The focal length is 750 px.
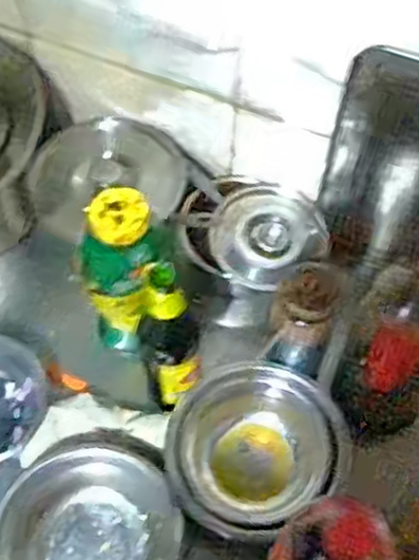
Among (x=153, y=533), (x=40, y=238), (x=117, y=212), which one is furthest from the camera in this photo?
(x=40, y=238)

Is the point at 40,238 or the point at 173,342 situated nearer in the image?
the point at 173,342

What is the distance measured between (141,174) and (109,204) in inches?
7.00

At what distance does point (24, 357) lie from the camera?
84.2 centimetres

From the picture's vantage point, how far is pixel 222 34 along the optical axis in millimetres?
767

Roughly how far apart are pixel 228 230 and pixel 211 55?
0.196 m

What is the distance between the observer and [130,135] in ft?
2.849

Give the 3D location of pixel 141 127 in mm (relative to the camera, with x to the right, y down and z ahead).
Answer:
(-76, -171, 867)

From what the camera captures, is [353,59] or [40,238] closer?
[353,59]

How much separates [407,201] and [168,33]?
33.9 cm

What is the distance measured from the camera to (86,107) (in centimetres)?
91.3

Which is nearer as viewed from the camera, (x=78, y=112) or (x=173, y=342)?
(x=173, y=342)

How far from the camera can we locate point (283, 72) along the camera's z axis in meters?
0.754

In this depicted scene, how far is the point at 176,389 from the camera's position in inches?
32.02

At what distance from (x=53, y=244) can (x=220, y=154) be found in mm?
274

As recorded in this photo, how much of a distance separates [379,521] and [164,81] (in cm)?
51.6

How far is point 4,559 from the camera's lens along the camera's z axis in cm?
72.5

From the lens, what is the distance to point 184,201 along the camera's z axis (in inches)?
35.24

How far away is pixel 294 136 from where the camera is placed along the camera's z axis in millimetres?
901

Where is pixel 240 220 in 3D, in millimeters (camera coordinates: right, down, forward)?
(36, -69, 887)

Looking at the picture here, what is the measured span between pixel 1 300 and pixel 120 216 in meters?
0.367

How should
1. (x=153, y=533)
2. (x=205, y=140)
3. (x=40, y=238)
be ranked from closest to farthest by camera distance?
(x=153, y=533) < (x=205, y=140) < (x=40, y=238)

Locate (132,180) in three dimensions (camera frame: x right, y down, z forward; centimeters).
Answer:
(-8.8, -11.4, 88.0)
